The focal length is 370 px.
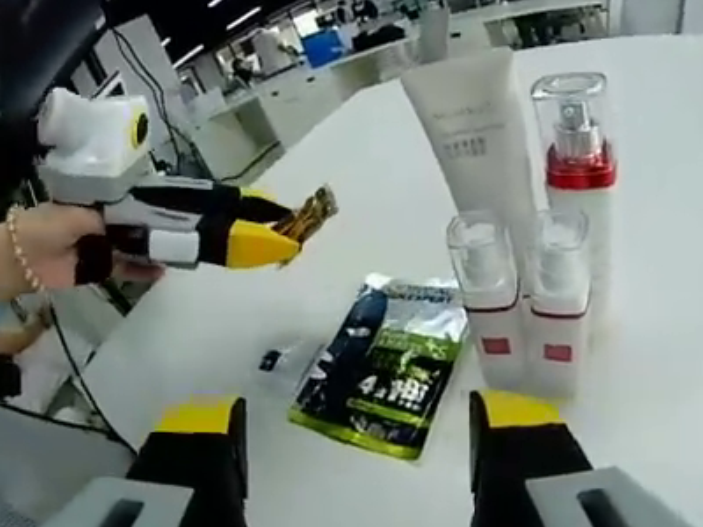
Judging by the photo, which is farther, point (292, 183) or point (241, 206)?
point (292, 183)

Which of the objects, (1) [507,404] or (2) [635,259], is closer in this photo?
(1) [507,404]

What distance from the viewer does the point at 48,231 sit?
0.621ft

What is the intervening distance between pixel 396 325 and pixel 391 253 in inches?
4.28

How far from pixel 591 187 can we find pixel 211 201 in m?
0.259

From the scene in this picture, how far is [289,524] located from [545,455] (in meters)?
0.204

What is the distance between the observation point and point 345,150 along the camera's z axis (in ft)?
2.362

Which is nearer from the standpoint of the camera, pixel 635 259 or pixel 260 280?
pixel 635 259

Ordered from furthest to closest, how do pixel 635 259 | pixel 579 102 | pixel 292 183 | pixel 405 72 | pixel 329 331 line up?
pixel 292 183
pixel 329 331
pixel 635 259
pixel 405 72
pixel 579 102

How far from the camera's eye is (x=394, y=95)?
3.098ft

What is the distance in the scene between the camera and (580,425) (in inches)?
6.92

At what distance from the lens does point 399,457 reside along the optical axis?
21.5 cm

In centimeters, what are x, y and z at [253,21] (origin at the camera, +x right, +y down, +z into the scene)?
(-158.7, -382.1, 487.9)

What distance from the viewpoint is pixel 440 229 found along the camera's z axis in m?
0.388

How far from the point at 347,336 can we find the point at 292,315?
0.085 metres

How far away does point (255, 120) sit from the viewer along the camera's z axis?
361.8 centimetres

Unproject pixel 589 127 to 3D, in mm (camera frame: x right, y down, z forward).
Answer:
(112, -62, 140)

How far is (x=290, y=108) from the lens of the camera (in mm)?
2835

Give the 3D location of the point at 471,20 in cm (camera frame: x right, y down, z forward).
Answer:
(79.2, -158.6, 196.8)

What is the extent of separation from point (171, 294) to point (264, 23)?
5946 millimetres

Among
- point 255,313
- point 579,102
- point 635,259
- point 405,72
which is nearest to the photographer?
point 579,102

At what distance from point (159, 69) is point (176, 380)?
5.000 m

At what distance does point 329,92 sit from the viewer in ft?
8.489
